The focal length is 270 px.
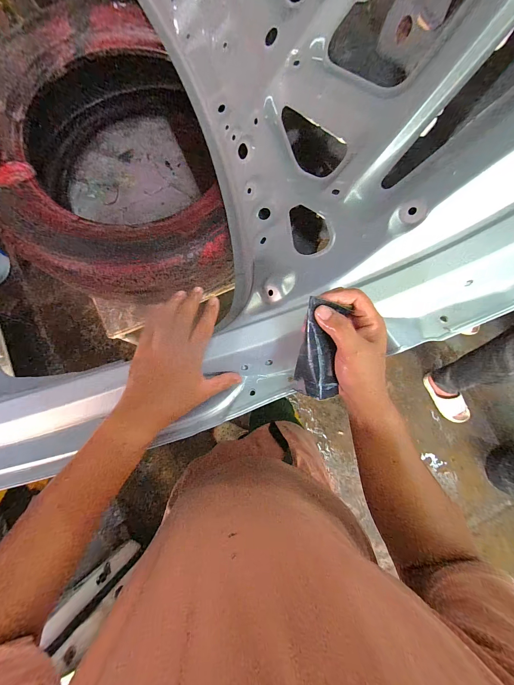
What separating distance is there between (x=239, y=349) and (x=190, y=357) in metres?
0.066

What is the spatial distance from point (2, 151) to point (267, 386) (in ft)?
2.303

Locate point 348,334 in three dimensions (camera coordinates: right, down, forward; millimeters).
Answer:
(91, -8, 272)

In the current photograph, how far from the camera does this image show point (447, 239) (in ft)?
1.014

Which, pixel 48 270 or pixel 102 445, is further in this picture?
pixel 48 270

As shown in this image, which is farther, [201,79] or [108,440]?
[201,79]

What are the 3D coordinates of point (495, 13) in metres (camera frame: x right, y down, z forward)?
(0.250, -0.345, 0.287)

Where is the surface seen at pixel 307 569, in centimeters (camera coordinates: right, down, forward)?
(4.7, 21.2, 25.6)

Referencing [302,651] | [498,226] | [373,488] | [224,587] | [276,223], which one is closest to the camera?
[302,651]

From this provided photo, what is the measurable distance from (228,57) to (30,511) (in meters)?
0.772

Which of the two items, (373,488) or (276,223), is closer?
(373,488)

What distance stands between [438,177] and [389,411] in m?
0.267

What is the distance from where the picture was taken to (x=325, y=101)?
403 mm

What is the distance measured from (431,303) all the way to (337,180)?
20.9 cm

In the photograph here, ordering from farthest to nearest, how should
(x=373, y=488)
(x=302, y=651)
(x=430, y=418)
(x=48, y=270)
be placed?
1. (x=430, y=418)
2. (x=48, y=270)
3. (x=373, y=488)
4. (x=302, y=651)

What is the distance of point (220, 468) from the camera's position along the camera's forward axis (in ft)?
1.479

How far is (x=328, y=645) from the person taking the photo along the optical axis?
20.0 centimetres

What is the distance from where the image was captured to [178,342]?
33.7cm

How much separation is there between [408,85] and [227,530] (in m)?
0.572

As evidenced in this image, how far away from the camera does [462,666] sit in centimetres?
18.2

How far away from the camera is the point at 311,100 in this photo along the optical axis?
16.39 inches

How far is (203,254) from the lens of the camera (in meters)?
0.541

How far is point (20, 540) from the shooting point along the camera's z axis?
26.7 centimetres
